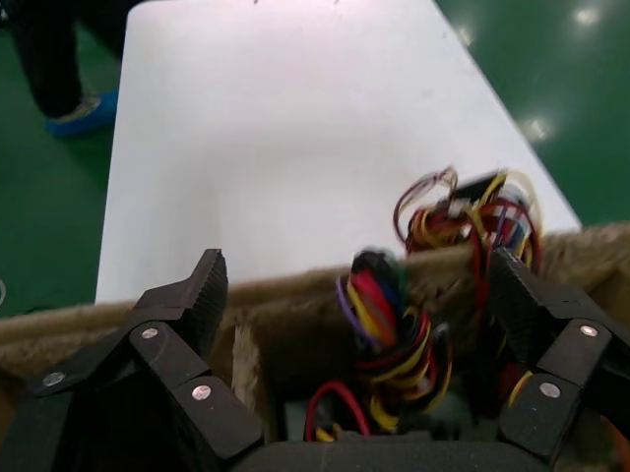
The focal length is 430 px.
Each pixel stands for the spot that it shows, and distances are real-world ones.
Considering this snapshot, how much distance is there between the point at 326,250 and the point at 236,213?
0.367 ft

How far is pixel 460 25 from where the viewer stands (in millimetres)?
1653

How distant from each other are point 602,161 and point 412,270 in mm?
1363

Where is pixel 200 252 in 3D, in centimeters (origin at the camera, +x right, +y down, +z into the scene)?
(-12.1, 1.7, 45.9)

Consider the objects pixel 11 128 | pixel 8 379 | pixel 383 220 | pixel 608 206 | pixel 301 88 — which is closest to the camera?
pixel 8 379

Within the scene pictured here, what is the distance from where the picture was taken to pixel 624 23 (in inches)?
64.67

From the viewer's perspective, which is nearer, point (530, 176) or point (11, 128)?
point (530, 176)

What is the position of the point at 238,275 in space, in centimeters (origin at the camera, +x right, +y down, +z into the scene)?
(-7.8, 4.1, 44.4)

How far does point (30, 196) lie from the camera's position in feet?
4.550

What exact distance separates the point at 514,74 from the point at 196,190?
4.586 ft

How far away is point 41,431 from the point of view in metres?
0.079

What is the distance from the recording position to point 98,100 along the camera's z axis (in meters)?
1.484

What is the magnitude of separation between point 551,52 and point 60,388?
1.873 metres

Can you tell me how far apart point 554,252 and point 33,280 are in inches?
53.49

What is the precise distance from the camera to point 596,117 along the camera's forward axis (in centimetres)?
137.3

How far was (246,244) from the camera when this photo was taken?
0.464m

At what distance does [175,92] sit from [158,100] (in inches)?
1.03

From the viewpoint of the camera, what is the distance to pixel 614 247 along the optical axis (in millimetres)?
226

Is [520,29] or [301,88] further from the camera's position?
[520,29]

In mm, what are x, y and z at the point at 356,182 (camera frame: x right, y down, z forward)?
(51, -64, 516)

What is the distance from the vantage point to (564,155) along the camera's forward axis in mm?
1291

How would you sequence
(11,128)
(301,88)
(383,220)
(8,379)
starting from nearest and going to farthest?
1. (8,379)
2. (383,220)
3. (301,88)
4. (11,128)

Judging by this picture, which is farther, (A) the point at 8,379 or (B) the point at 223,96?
(B) the point at 223,96
